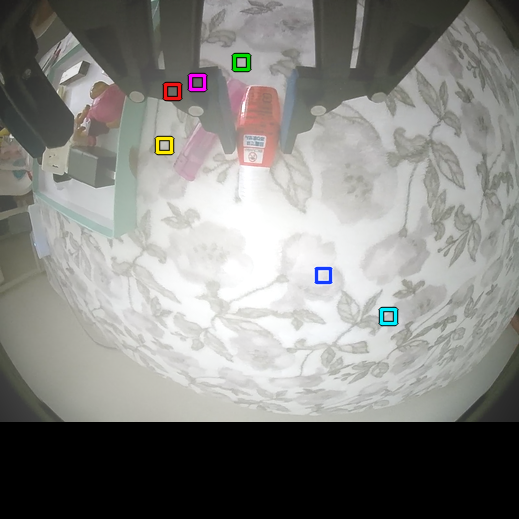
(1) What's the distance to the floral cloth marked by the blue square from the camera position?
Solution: About 5.6 inches.
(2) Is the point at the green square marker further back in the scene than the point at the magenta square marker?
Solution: Yes.
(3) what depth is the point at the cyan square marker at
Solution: About 5.4 inches.
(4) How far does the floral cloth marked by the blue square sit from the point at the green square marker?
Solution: About 6.9 inches.
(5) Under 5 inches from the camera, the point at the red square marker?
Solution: Yes.
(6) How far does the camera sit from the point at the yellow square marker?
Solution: About 5.8 inches.
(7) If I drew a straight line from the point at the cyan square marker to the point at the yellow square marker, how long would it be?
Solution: About 10.0 inches.
